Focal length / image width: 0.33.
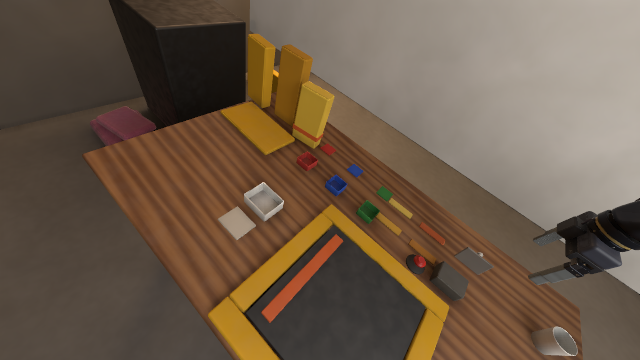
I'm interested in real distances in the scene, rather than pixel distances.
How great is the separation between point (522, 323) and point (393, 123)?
96.5 centimetres

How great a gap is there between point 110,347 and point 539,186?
1.94 meters

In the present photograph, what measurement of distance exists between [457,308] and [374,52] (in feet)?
3.72

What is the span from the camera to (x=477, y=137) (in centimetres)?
103.6

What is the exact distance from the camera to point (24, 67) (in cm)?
135.8

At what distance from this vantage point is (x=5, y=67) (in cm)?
130.6

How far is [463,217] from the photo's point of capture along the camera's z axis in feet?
6.46

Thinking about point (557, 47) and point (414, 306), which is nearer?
point (414, 306)

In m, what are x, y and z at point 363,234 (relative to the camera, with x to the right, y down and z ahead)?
(0.141, 0.176, 0.738)

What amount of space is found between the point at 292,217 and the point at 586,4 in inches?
43.33

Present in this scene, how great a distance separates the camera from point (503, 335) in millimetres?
665

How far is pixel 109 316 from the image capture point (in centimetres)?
102.0

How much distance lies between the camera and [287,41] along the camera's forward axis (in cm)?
145.8

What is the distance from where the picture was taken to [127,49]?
1.51 m

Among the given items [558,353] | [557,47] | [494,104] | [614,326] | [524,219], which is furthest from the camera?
[524,219]

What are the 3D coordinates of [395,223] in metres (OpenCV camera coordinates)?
(0.273, 0.157, 0.826)

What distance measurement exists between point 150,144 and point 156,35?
2.482ft

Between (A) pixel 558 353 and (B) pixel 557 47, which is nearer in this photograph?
(A) pixel 558 353

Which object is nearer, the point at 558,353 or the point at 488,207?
the point at 558,353

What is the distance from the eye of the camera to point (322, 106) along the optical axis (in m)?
0.82

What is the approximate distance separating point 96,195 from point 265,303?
142.9cm

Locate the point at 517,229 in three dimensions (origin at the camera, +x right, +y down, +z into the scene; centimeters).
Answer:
(176.7, 44.3, 204.3)

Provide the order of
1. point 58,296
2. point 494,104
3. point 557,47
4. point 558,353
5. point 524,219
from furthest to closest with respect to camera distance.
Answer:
1. point 524,219
2. point 58,296
3. point 494,104
4. point 557,47
5. point 558,353
